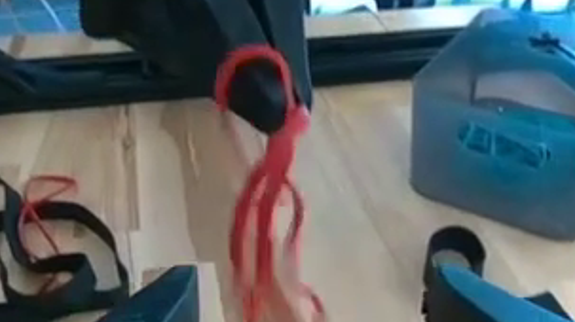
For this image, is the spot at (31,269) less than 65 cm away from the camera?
yes
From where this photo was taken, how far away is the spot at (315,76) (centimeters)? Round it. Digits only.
58
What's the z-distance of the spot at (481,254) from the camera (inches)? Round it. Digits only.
14
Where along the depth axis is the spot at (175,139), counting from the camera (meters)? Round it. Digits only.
0.50
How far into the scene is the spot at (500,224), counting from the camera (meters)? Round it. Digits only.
0.42
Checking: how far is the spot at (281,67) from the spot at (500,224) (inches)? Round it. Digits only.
12
